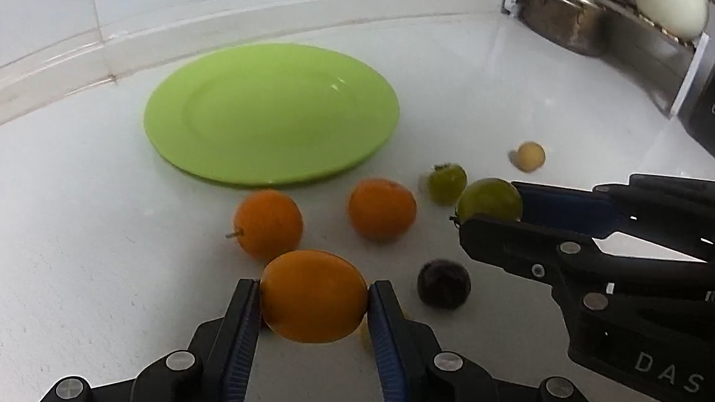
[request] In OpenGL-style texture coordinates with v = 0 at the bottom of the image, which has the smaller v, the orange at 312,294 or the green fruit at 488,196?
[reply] the orange
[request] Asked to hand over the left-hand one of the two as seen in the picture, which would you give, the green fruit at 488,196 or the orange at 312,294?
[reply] the orange
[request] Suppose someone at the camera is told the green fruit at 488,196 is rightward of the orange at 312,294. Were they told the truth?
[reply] yes
